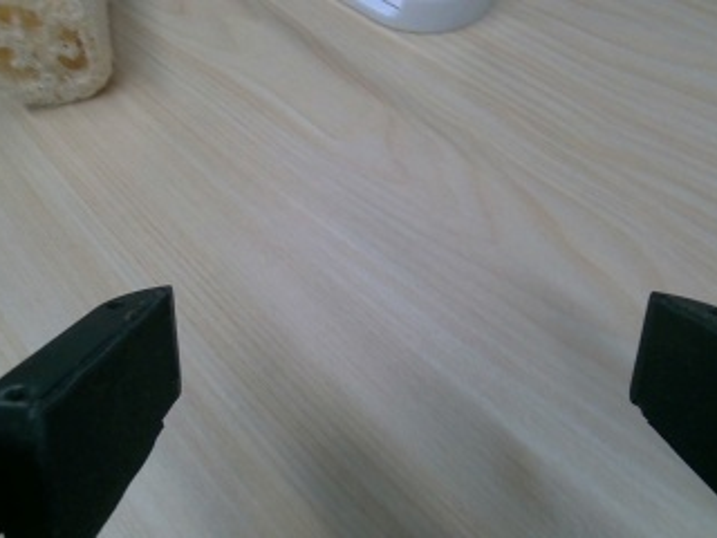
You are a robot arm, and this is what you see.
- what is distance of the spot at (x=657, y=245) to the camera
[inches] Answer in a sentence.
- Looking through the camera, the spot at (x=657, y=245) is about 6.3 in away.
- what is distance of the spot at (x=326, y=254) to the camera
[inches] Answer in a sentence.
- Looking through the camera, the spot at (x=326, y=254) is about 6.3 in away.
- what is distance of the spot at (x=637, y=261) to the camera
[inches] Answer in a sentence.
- Looking through the camera, the spot at (x=637, y=261) is about 6.2 in away.
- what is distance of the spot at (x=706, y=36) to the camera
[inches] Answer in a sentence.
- Looking through the camera, the spot at (x=706, y=36) is about 8.5 in away.
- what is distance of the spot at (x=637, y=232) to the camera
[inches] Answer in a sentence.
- Looking through the camera, the spot at (x=637, y=232) is about 6.4 in away.
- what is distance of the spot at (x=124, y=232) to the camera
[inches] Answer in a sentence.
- Looking through the camera, the spot at (x=124, y=232) is about 6.6 in away.
